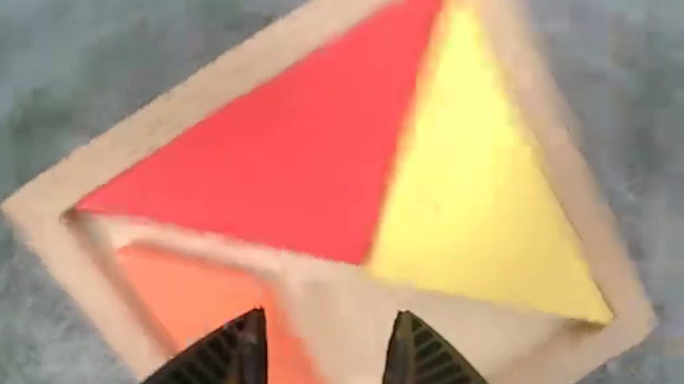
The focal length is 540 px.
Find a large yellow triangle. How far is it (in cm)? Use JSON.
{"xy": [474, 226], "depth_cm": 13.5}
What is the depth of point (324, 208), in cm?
13.3
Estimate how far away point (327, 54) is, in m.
0.123
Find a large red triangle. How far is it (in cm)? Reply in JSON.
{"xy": [285, 169], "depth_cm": 13.0}
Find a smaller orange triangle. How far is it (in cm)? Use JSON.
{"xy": [193, 294], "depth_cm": 14.0}
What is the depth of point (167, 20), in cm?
12.7
